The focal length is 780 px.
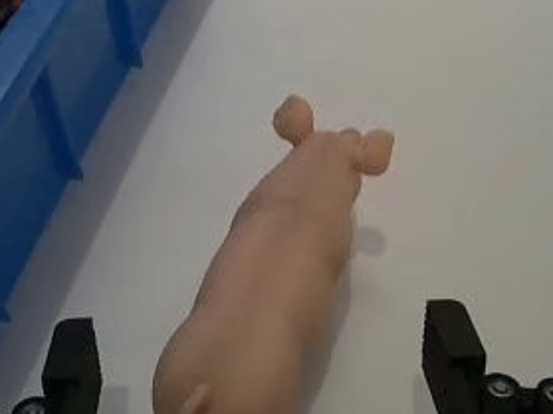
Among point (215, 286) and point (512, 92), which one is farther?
point (512, 92)

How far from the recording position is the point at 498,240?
22.9cm

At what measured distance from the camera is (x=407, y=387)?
0.204m

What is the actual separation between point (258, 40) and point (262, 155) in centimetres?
4.9

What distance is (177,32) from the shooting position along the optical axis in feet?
0.867

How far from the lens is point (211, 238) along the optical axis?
0.732ft

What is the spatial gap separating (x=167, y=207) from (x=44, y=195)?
0.036 m

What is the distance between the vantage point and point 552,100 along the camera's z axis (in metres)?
0.259

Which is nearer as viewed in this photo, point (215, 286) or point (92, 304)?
point (215, 286)

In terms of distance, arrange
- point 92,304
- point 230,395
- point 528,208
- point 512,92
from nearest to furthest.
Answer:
point 230,395 → point 92,304 → point 528,208 → point 512,92

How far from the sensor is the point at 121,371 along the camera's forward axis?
7.93 inches

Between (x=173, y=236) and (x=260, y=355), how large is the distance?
0.075 m

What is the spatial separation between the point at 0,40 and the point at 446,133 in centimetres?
14.1

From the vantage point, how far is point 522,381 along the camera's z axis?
0.677 feet

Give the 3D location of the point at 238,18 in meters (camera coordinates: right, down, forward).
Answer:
(-0.013, -0.066, 0.270)

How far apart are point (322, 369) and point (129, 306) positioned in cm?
5.3

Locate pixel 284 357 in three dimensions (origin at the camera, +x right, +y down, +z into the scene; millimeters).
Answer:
(1, 29, 158)

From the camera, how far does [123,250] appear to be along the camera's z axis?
219 mm

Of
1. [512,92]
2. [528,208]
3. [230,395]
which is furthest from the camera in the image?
[512,92]

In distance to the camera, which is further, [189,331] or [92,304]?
[92,304]

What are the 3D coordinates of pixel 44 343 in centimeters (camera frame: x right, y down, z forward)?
(-6.0, 3.5, 20.4)

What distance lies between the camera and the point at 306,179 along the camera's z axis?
7.39 inches

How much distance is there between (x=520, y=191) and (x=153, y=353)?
118mm
